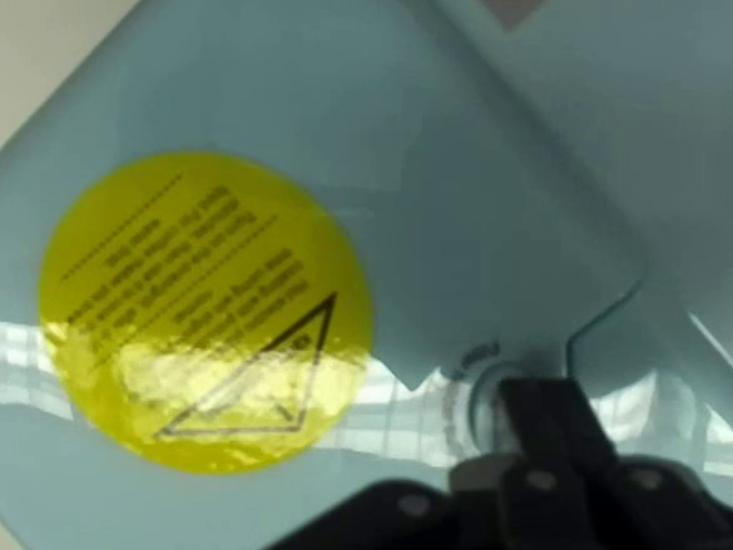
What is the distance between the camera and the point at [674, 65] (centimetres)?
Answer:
About 16.5 cm.
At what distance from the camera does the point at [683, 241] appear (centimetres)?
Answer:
About 17.3 cm.
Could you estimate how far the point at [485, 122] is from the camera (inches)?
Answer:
About 6.5 in.
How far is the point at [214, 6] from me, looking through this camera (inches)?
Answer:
About 6.4 in.
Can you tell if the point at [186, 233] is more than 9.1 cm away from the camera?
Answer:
Yep.
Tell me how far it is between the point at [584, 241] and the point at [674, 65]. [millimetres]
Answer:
About 34 mm.
